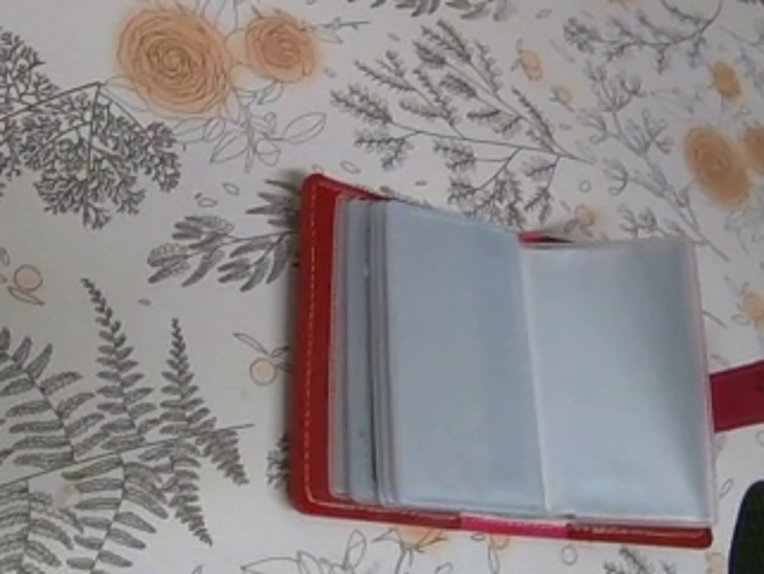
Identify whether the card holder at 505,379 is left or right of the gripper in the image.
Right
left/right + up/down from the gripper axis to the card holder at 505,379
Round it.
Right 7 centimeters, then down 11 centimeters
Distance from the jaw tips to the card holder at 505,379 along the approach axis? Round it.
17 centimeters
